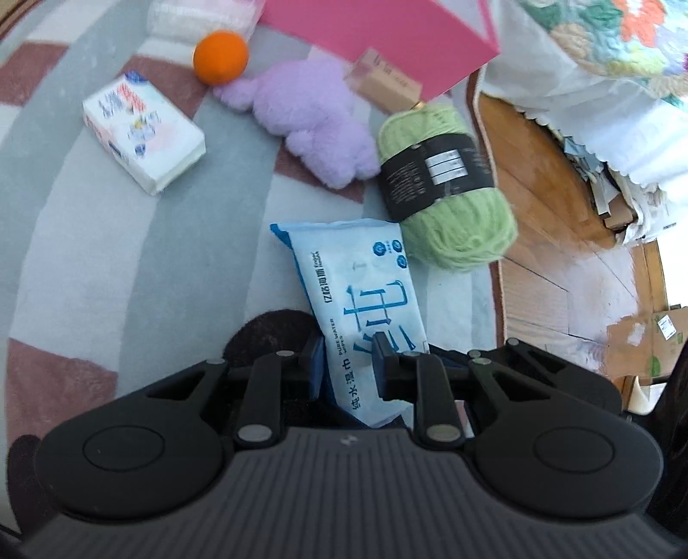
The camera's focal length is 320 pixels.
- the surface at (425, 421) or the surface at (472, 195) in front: the surface at (425, 421)
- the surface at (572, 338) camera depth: 403 millimetres
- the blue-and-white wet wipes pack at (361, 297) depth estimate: 168 millimetres
